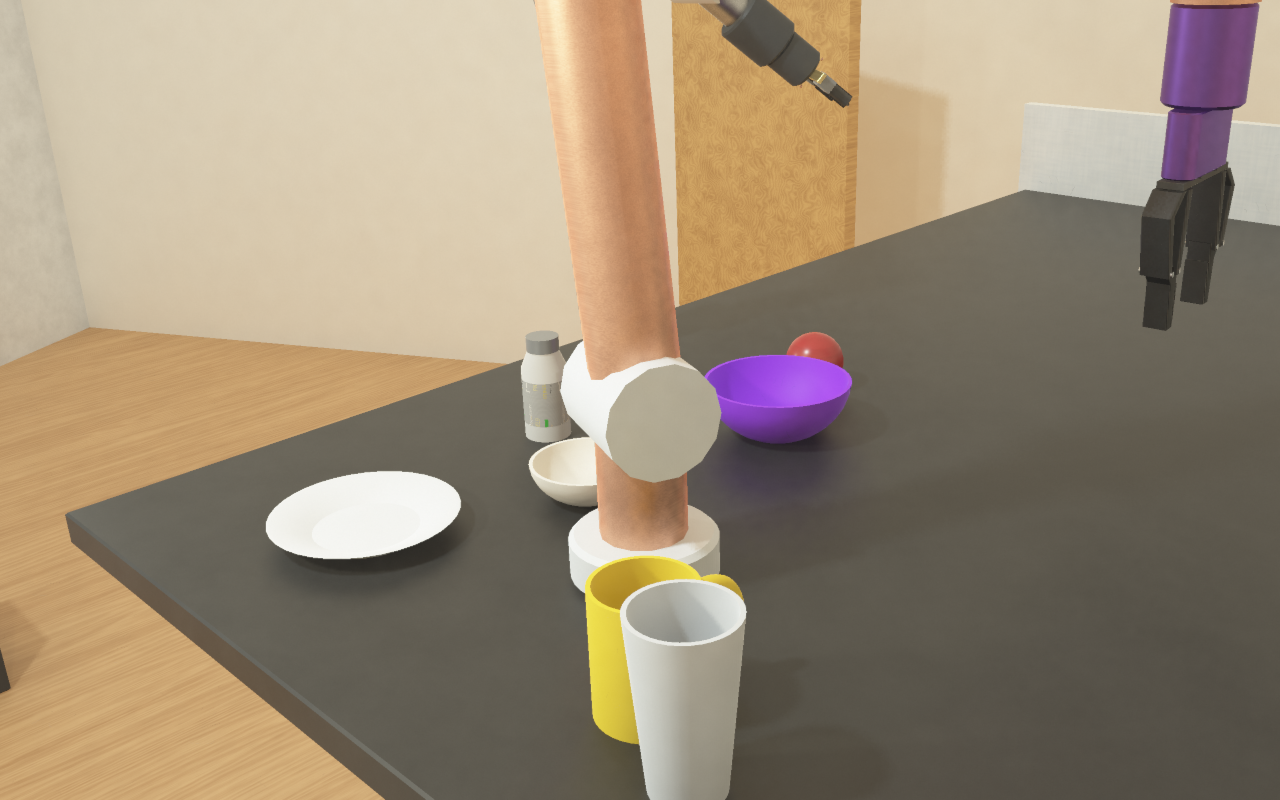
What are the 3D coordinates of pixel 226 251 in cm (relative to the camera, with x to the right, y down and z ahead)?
(-129.9, -46.6, 392.6)

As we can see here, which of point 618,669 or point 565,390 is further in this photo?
point 565,390

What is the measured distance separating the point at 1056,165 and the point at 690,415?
1.354m

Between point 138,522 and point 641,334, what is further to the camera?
point 138,522

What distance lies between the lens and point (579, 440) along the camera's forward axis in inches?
42.07

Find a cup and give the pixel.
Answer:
[685, 684]

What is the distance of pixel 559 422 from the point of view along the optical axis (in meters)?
1.141

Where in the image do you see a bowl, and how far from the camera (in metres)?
[779, 389], 1.189 metres

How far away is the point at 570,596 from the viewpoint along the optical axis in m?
0.888

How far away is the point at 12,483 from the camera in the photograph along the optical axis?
306.7 cm

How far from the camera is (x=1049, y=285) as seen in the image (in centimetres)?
153.5

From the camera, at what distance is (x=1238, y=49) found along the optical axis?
925 millimetres

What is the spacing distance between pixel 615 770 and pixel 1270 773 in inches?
14.19

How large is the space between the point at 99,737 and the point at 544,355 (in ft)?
4.640

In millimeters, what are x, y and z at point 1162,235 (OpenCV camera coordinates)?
(397, -125, 951)

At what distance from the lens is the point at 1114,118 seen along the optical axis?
1884mm

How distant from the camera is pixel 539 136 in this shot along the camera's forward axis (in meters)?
3.437

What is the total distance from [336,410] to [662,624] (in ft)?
9.456

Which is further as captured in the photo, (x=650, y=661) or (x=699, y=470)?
(x=699, y=470)
